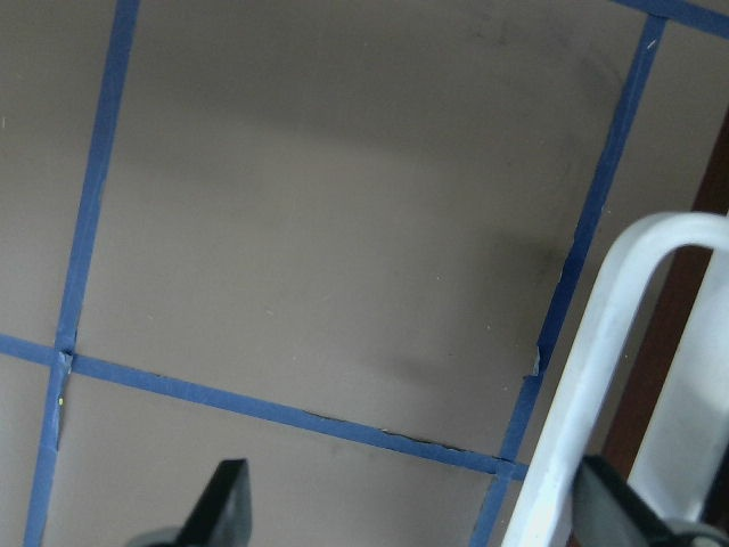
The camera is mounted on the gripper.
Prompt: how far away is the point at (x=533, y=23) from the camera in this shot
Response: 9.8 in

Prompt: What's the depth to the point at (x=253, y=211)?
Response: 10.2 in

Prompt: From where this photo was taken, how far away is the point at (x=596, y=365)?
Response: 5.3 in

